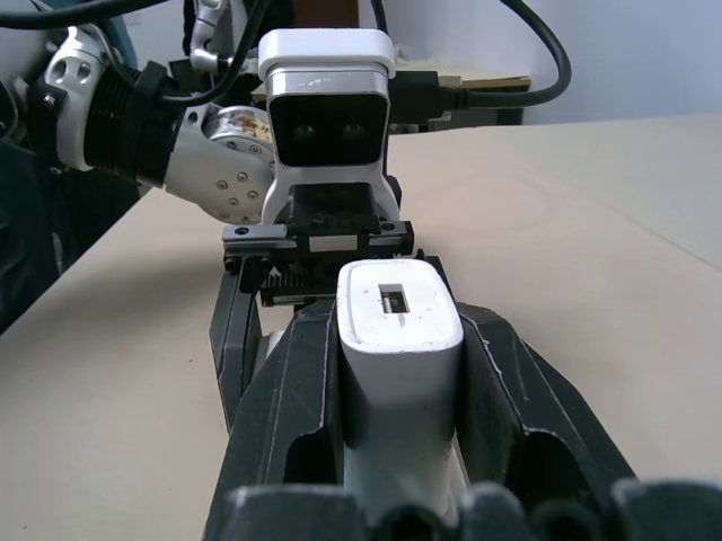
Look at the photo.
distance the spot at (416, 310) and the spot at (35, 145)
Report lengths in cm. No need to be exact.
Approximately 23 cm.
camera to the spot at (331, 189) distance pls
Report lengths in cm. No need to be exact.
Approximately 18 cm.
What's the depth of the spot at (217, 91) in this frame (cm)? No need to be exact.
Approximately 21 cm.
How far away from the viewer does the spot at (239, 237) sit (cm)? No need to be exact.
Approximately 17 cm.
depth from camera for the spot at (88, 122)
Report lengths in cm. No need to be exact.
Approximately 22 cm.
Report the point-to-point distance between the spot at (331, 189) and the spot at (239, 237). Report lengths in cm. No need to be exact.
Approximately 4 cm.
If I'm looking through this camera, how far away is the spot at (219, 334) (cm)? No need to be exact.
Approximately 14 cm.
